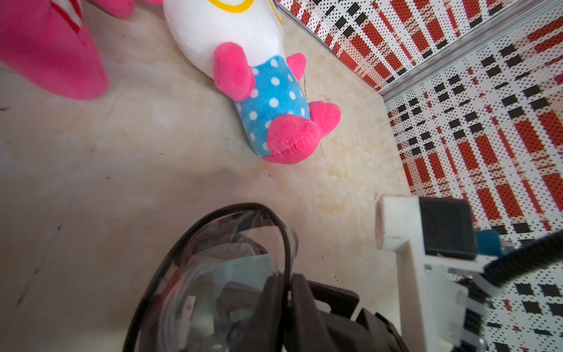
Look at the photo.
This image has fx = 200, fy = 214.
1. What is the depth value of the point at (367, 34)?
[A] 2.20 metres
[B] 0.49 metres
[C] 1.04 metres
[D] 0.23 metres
B
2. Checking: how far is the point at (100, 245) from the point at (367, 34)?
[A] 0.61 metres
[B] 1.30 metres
A
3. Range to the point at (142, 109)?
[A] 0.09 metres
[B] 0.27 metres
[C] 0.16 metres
C
